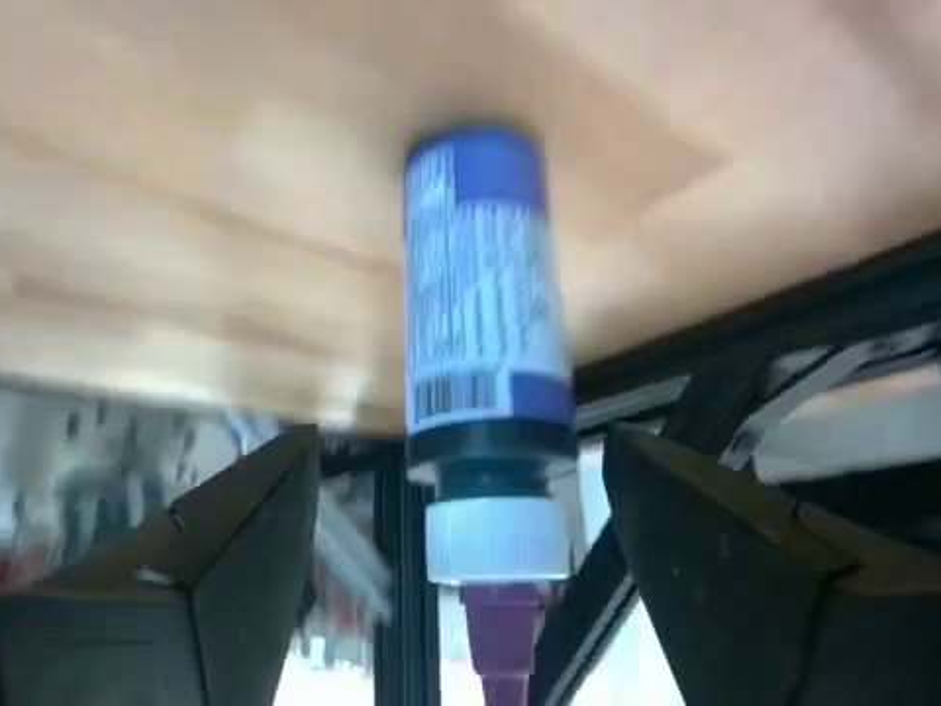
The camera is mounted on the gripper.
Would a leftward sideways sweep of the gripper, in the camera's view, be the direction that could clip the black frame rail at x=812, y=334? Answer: No
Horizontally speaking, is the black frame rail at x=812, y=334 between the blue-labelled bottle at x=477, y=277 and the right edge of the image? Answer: Yes
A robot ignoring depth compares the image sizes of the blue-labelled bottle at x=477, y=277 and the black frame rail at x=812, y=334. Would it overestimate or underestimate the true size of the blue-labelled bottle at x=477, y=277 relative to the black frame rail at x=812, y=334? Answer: Overestimate
